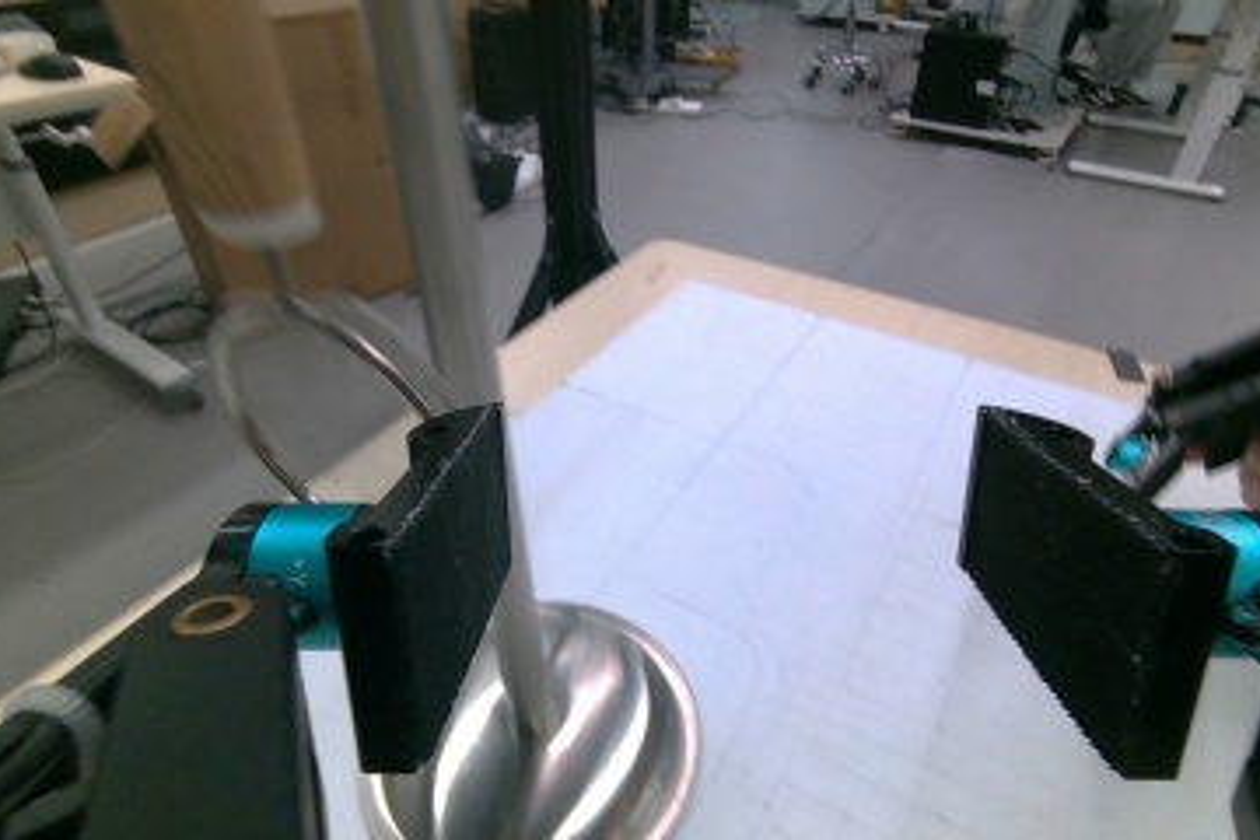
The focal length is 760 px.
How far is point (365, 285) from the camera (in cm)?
190.6
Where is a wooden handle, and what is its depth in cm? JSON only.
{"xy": [197, 43], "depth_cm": 11.7}
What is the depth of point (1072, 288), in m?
2.064
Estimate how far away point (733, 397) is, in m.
0.556
